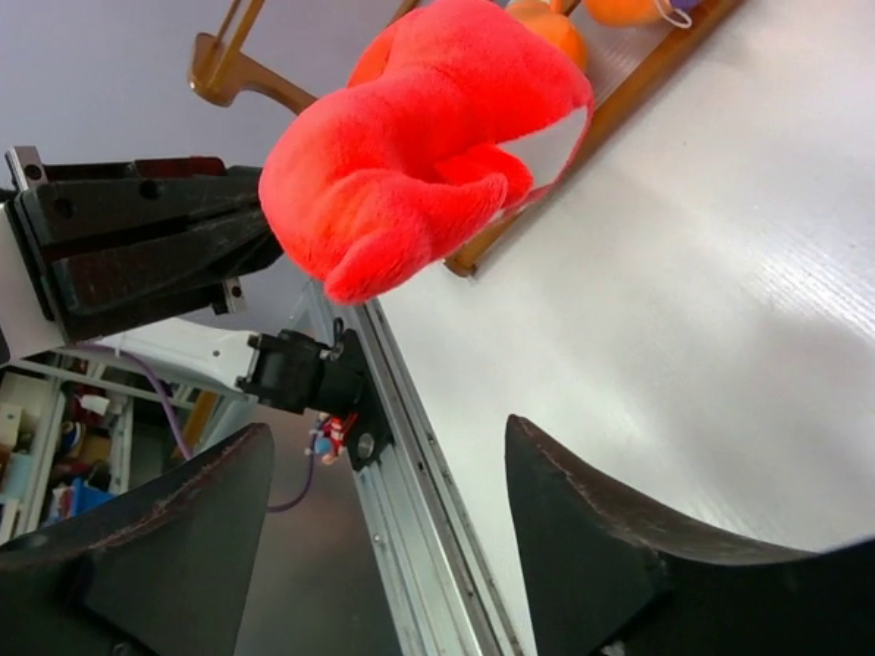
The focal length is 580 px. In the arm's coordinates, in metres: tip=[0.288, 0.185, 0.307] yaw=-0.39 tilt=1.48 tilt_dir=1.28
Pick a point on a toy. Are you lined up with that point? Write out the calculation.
Toy: pixel (420, 147)
Spot straight below the gripper: (806, 572)
Gap right in the image ≈ 0.020 m (measured in the arm's xy plane; from this camera angle, the point appears left of the landing spot)
Gap up in the image ≈ 0.089 m
Image right, in the arm's axes = (cos(yaw), sin(yaw)) = (cos(-0.39), sin(-0.39)) = (0.925, -0.380)
Image up, in the arm's axes = (-sin(yaw), cos(yaw)) = (0.380, 0.925)
Move = gap right × image right + gap up × image up = 0.020 × (0.925, -0.380) + 0.089 × (0.380, 0.925) = (0.052, 0.075) m
Target = tip + move = (0.288, 0.185) + (0.052, 0.075) = (0.340, 0.260) m
Length of the move = √(0.052² + 0.075²) = 0.091 m
Lined up (within 0.02 m)? 0.091 ≥ 0.02, so no
